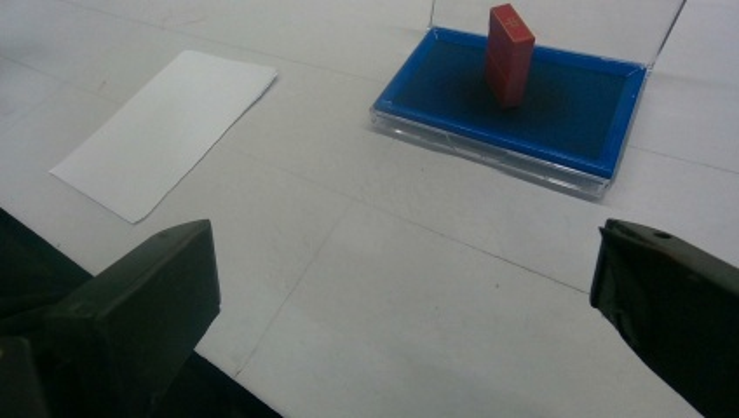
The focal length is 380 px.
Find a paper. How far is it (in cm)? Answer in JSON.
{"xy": [164, 131], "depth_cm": 27.4}
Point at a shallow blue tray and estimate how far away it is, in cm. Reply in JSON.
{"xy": [610, 138], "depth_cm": 19.2}
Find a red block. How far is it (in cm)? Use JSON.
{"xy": [509, 53], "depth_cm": 18.6}
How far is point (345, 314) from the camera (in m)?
0.18
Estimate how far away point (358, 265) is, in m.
0.19
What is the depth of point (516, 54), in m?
0.18
